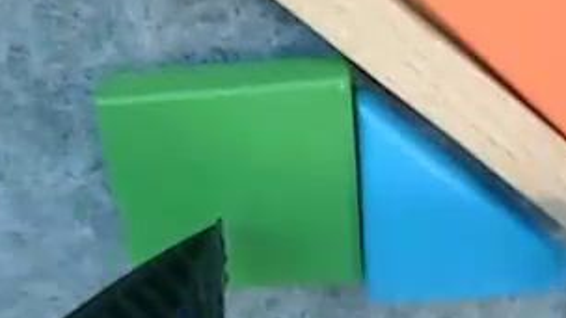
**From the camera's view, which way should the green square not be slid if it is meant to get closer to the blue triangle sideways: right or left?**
left

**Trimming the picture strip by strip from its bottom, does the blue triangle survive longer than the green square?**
no

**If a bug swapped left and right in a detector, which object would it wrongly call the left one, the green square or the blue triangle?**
the blue triangle

